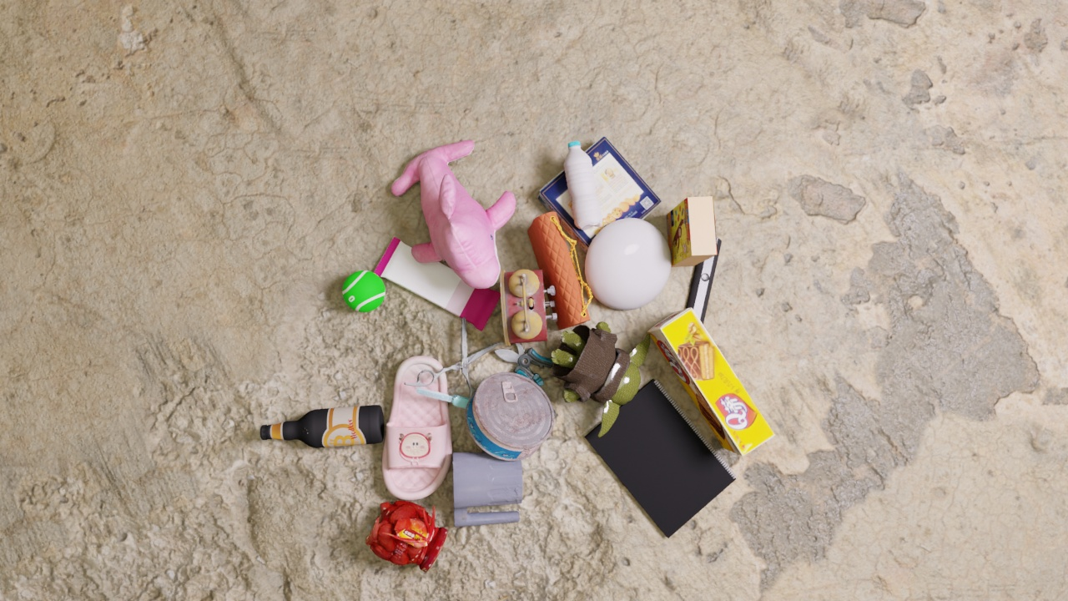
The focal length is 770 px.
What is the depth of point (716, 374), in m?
1.163
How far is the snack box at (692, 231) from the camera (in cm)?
120.4
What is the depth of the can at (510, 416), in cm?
116.6
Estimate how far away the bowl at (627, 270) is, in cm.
121.1
